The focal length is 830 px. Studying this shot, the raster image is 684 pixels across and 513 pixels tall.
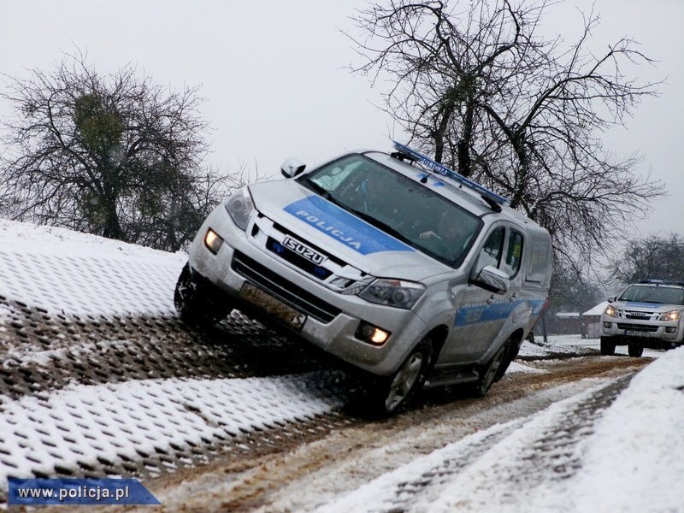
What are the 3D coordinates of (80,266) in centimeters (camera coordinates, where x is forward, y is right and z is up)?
(800, -253, -10)

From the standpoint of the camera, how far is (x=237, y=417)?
5.35m

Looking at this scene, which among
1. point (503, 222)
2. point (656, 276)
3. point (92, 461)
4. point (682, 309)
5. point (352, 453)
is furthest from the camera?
point (656, 276)

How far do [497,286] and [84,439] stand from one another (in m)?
3.68

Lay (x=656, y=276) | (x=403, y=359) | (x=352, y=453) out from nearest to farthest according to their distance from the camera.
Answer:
1. (x=352, y=453)
2. (x=403, y=359)
3. (x=656, y=276)

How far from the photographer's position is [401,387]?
639 cm

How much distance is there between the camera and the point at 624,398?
457 centimetres

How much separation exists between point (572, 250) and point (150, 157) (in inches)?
642

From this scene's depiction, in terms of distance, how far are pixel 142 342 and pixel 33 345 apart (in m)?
0.99

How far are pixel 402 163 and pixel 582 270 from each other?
1852 centimetres

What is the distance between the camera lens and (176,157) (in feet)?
106

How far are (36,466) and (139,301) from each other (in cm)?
383

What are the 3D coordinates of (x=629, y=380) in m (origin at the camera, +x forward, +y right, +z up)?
(5.55, 1.93, -0.83)

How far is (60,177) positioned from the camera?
31.2 m

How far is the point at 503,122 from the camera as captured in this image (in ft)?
65.1

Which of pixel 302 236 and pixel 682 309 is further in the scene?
pixel 682 309

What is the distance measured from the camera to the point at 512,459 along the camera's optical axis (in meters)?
3.84

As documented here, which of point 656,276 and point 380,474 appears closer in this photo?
point 380,474

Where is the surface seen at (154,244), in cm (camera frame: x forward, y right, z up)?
(3183, -723, 48)

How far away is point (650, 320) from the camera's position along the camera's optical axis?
19.6 metres

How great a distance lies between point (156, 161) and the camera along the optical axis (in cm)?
3183

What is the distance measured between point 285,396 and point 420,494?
2793mm

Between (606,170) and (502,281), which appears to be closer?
(502,281)
